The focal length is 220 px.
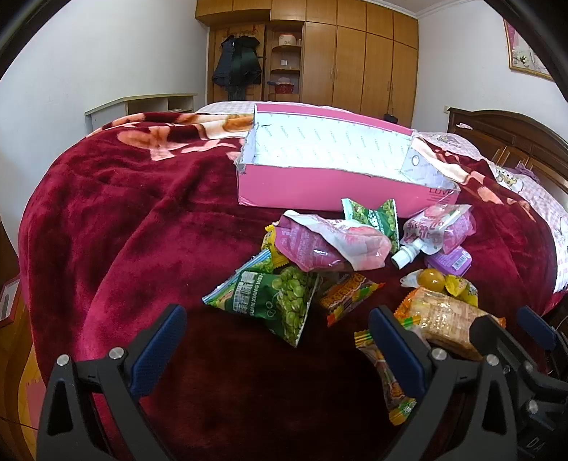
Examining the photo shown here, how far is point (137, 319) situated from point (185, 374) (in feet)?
0.18

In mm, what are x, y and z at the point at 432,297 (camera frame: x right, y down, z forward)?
(115, 49, 137)

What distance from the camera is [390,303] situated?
15.5 cm

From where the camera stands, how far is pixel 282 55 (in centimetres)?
250.8

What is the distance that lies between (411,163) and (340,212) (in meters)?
0.22

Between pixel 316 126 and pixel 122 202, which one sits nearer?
pixel 122 202

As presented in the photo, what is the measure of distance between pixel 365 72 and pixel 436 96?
963 millimetres

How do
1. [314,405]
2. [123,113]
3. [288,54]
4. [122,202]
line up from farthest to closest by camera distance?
[288,54], [123,113], [122,202], [314,405]

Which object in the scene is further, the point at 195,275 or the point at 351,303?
the point at 195,275

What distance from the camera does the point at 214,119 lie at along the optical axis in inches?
20.87

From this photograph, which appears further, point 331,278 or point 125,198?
point 125,198

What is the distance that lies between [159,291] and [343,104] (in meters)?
3.05

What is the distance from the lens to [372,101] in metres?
2.43

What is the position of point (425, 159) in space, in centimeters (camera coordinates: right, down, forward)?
(23.4, -12.0, 30.0)

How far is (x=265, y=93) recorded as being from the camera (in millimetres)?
2836

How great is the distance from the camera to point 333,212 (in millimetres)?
234

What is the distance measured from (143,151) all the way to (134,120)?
151 mm

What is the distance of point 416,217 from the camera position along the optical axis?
21.4 centimetres

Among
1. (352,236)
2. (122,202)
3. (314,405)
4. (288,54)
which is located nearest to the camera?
(314,405)

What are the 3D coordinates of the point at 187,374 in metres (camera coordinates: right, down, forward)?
(-0.056, 0.083, 0.099)

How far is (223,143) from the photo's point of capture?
14.76 inches

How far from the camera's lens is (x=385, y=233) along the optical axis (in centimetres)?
19.5
